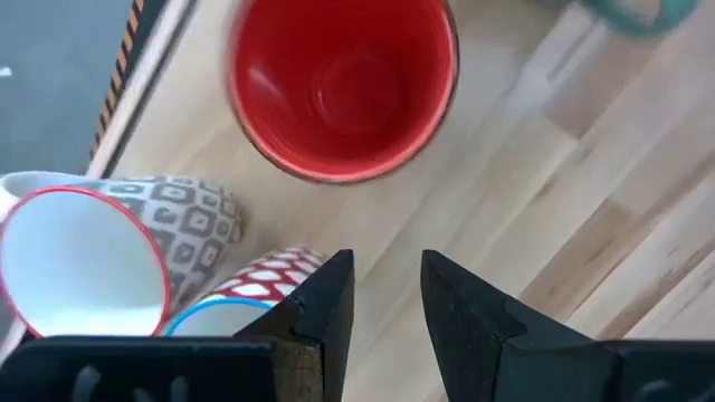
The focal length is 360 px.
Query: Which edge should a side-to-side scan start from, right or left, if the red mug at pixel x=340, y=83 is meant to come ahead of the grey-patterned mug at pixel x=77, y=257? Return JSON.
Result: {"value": "right"}
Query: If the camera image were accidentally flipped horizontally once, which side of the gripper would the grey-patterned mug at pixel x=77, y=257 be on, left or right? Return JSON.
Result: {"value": "right"}
